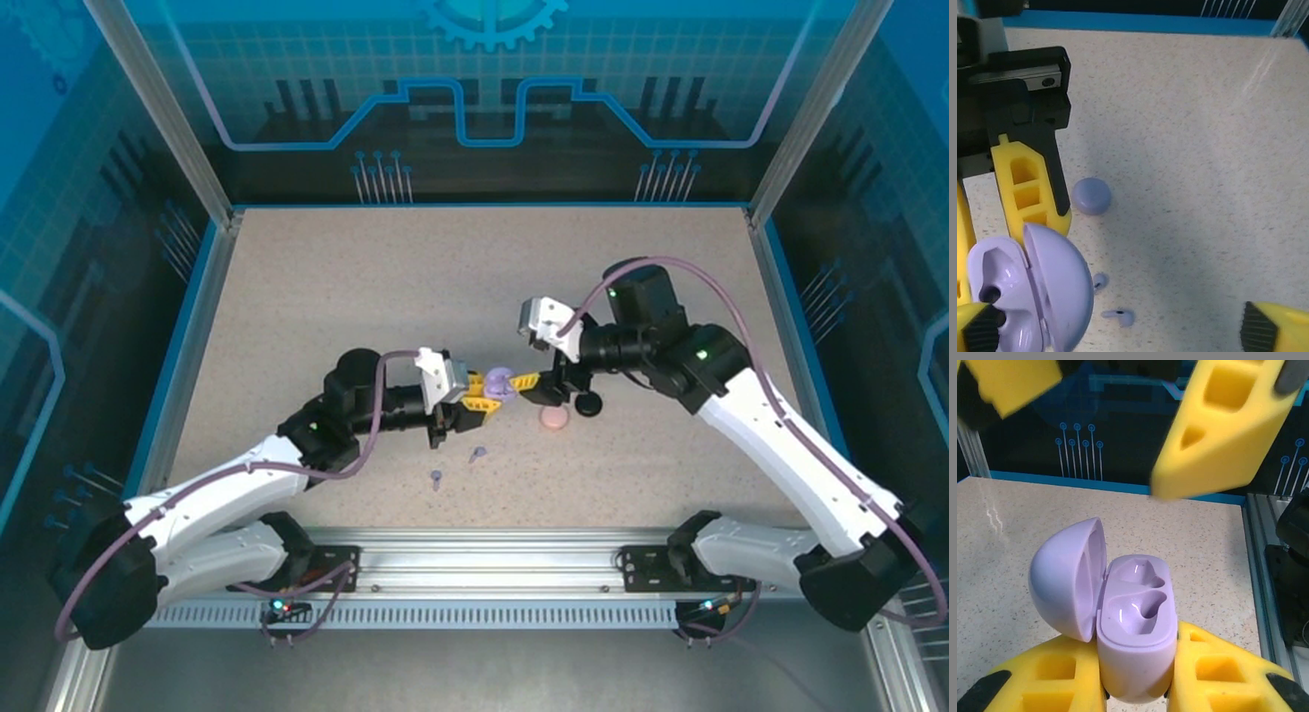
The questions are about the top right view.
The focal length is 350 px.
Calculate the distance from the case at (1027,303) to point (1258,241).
~39.6 centimetres
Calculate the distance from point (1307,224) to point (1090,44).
~46.4 centimetres
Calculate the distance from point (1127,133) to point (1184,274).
~22.2 centimetres
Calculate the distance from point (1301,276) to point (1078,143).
~34.0 centimetres
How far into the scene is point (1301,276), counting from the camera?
~44.1 centimetres
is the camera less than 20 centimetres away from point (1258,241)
No
